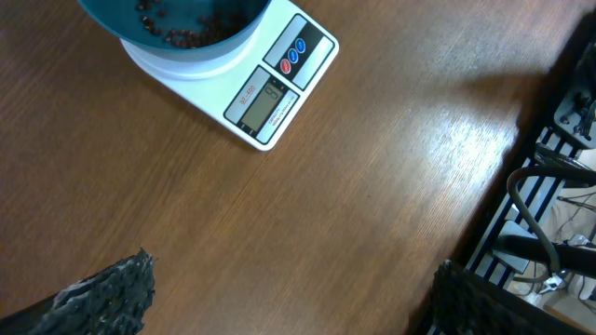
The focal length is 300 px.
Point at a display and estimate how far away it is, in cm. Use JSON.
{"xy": [270, 96], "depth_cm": 32.4}
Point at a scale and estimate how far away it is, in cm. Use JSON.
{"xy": [249, 87], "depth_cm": 31.9}
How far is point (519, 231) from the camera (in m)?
0.349
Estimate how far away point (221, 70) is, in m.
0.307
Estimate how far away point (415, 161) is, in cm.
36.4
